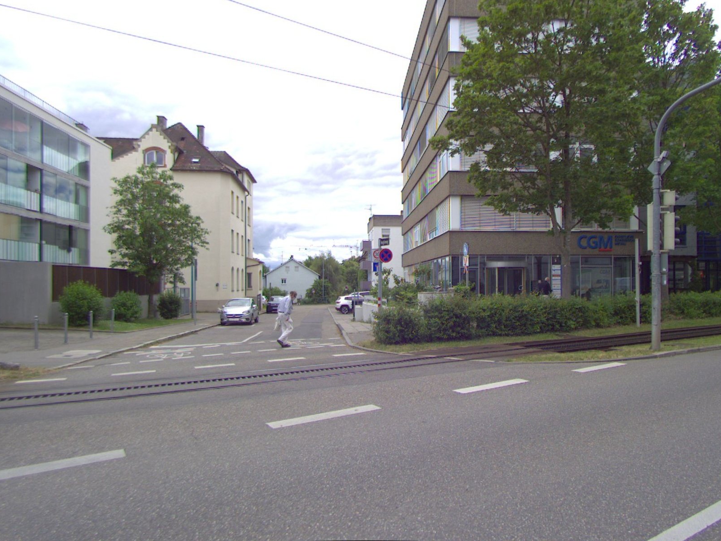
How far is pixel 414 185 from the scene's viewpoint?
38.1 metres

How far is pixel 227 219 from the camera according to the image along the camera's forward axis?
40.3 metres

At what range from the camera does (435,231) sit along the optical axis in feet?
95.8

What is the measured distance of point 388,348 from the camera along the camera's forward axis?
10533mm

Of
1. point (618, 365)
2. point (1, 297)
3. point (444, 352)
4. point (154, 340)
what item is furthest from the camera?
point (1, 297)

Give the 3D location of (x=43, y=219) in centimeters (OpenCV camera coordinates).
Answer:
(-1928, -299, 2749)

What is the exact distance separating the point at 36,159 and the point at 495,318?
26.1m

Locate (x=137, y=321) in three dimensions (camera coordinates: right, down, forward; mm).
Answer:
(-10351, 2261, 20833)

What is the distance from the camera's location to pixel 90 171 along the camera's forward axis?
3045cm

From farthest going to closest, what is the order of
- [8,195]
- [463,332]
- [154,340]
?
[8,195]
[154,340]
[463,332]

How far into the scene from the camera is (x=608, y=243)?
1008 inches

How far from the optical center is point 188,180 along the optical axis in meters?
39.5

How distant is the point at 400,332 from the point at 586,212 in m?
9.46

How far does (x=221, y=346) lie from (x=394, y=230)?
49724mm

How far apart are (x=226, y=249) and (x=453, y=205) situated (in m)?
22.8

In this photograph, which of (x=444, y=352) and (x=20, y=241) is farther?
(x=20, y=241)

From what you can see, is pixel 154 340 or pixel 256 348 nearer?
pixel 256 348

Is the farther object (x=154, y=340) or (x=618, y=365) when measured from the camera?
(x=154, y=340)

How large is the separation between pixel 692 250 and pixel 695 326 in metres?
20.6

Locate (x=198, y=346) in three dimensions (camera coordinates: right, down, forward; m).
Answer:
(-4.38, 1.98, 12.16)

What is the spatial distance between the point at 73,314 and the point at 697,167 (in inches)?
1044

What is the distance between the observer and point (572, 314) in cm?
1509

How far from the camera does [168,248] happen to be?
24.2 m
